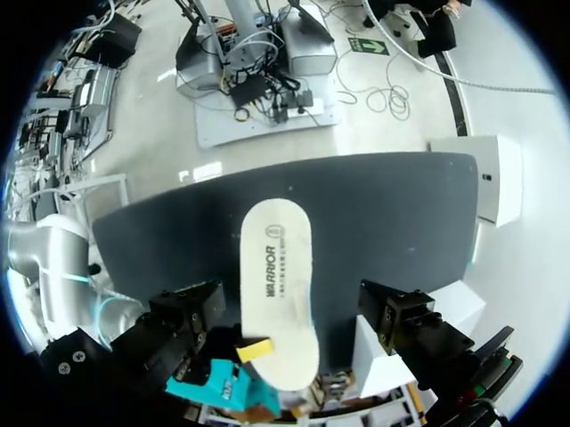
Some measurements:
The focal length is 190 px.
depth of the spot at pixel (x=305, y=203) 33.5 cm
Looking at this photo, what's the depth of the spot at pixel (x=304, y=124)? 88.7 cm
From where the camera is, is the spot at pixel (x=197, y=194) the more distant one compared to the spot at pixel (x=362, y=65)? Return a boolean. False
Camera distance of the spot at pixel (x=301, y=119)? 87.8 cm
